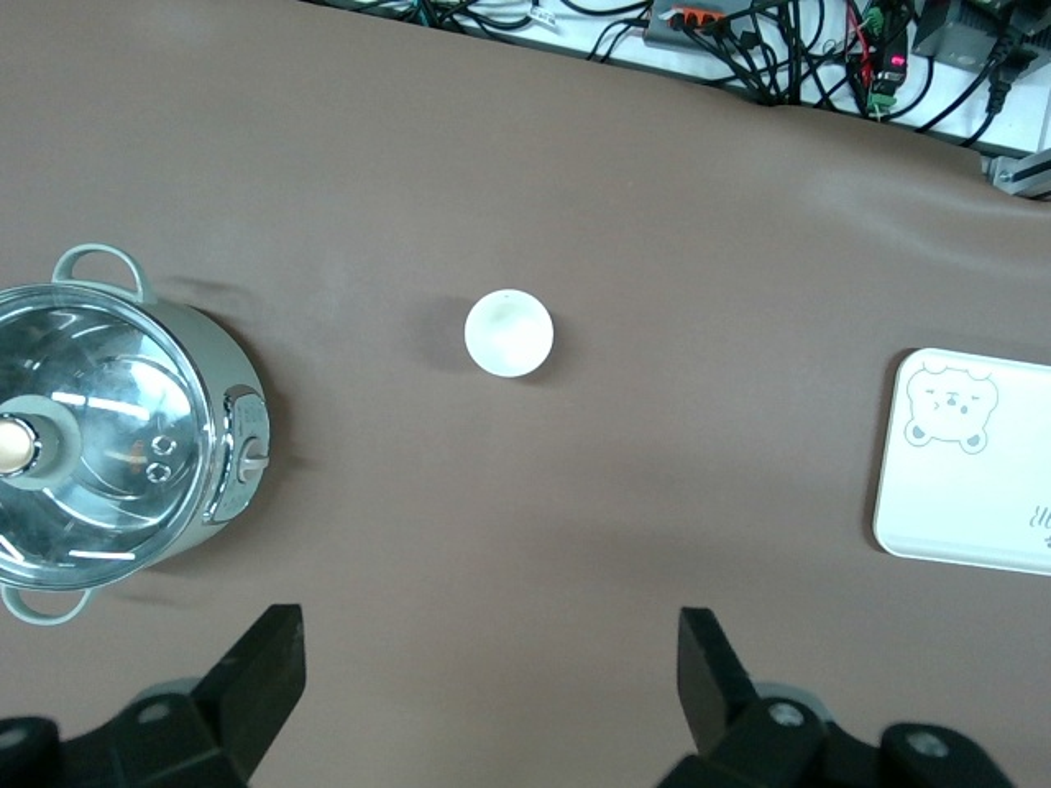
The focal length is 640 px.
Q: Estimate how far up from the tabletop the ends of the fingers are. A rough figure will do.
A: ~48cm
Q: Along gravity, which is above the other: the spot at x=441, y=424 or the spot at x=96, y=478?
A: the spot at x=96, y=478
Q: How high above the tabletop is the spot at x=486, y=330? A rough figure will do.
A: ~8cm
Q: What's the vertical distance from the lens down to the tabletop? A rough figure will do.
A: ~65cm
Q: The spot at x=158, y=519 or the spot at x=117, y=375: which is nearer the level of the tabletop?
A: the spot at x=117, y=375
